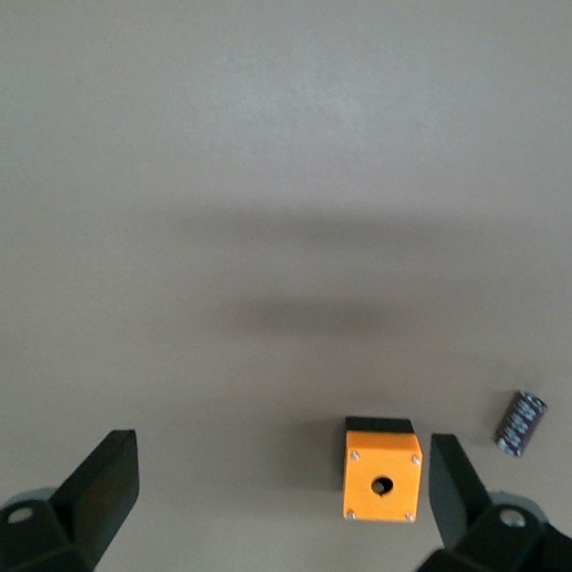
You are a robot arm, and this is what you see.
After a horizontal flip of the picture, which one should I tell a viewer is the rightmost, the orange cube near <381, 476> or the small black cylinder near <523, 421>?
the orange cube
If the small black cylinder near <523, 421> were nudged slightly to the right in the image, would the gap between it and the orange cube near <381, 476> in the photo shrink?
no
